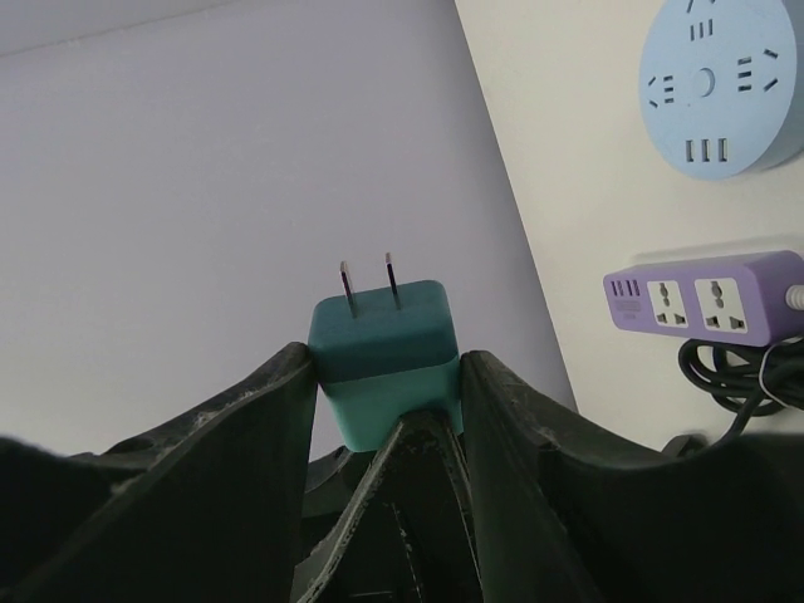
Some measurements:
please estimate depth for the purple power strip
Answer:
0.292 m
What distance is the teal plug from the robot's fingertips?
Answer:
0.017 m
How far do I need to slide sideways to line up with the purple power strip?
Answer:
right: 0.198 m
